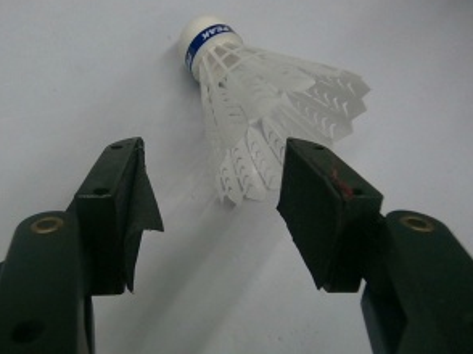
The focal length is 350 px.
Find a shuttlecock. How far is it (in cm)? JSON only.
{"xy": [275, 97], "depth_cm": 9.6}
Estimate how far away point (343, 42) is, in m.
0.181
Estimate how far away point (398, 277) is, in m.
0.066
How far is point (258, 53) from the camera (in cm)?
12.8
